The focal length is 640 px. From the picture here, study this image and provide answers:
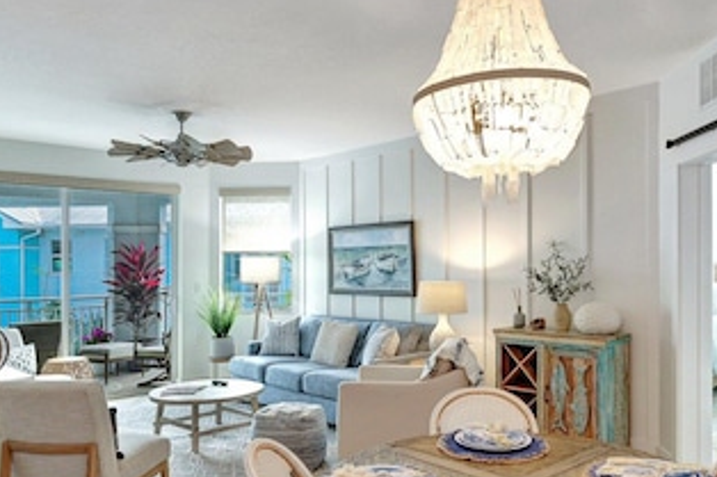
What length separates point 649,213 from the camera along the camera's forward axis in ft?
14.1

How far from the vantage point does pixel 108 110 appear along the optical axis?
5.17 m

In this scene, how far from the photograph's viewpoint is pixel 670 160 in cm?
403

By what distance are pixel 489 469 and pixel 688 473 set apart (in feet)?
1.91

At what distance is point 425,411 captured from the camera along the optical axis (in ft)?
11.6

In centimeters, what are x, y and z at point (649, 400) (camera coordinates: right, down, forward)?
(200, 112, 418)

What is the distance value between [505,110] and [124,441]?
111 inches

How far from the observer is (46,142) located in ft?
21.3

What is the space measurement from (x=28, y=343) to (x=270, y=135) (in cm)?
291

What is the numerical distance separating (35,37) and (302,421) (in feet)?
9.01

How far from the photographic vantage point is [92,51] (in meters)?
3.78

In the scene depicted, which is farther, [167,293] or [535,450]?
[167,293]

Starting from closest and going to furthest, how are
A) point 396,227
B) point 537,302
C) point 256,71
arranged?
point 256,71 → point 537,302 → point 396,227

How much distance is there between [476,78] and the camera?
5.65ft

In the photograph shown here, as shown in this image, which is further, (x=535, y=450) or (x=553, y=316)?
(x=553, y=316)

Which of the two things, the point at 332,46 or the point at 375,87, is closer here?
the point at 332,46

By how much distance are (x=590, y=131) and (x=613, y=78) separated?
522mm

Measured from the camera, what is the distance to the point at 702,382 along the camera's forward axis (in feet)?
12.5

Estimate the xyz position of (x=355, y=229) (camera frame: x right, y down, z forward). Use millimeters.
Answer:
(-14, -77, 6681)

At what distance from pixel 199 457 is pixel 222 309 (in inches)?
109

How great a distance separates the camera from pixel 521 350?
4.65 m

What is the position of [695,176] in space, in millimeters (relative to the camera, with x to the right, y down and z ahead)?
(2119, -379, 3894)

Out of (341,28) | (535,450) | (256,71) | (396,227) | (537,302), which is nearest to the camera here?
(535,450)
